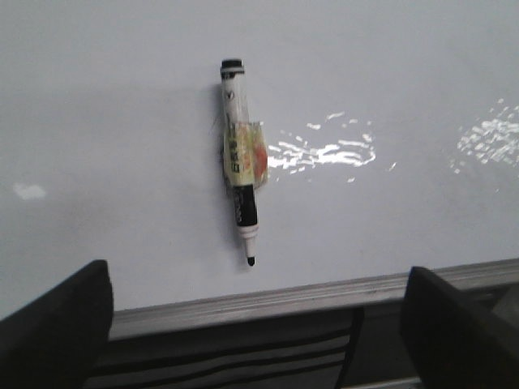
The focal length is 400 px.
- If you stood in front of the camera, facing it, which way, left or right, would you turn your head to look straight at the whiteboard at 384,101?
= left
- With pixel columns counted from the left edge, is the whiteboard at 384,101's column minus the centre column negative or positive?
= positive
